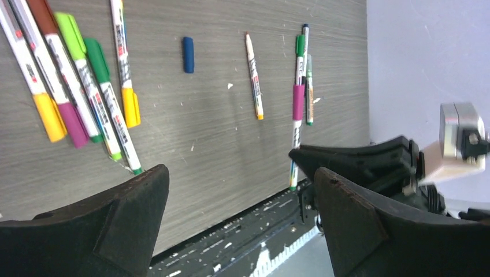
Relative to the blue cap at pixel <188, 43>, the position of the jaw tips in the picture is lower.
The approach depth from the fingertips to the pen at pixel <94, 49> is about 13.1 cm.
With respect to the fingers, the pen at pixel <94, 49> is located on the left.
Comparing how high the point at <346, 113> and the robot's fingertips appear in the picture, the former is higher.
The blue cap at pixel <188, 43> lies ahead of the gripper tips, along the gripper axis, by 19.8 cm.
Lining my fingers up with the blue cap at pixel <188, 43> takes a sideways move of 6.6 cm to the left.
